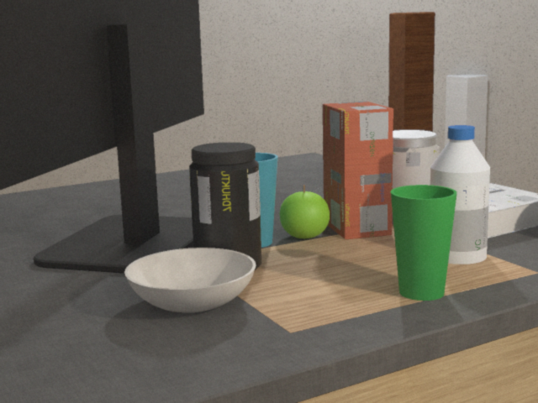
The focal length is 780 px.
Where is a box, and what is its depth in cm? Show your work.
Location: (358, 168)
Opposite edges: (357, 101), (359, 237)
Size in the image = √((359 − 357)² + (237 − 101)²) = 136 px
Physical size ≈ 17.9 cm
Depth = focal length × physical size ÷ size in the image = 780 × 17.9 ÷ 136 = 102.7 cm
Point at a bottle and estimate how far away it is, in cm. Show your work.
Location: (472, 196)
Opposite edges: (460, 125), (460, 264)
Size in the image = 264 − 125 = 139 px
Physical size ≈ 15.9 cm
Depth = focal length × physical size ÷ size in the image = 780 × 15.9 ÷ 139 = 89.2 cm
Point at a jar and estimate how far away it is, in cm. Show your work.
Location: (226, 198)
Opposite edges: (223, 142), (226, 248)
Size in the image = √((226 − 223)² + (248 − 142)²) = 106 px
Physical size ≈ 12.2 cm
Depth = focal length × physical size ÷ size in the image = 780 × 12.2 ÷ 106 = 89.8 cm
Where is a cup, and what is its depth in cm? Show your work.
Location: (423, 238)
Opposite edges: (424, 185), (424, 300)
Size in the image = 300 − 185 = 115 px
Physical size ≈ 12.0 cm
Depth = focal length × physical size ÷ size in the image = 780 × 12.0 ÷ 115 = 81.4 cm
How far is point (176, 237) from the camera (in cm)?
100.6
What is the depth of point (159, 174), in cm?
145.8
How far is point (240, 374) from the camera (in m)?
0.640
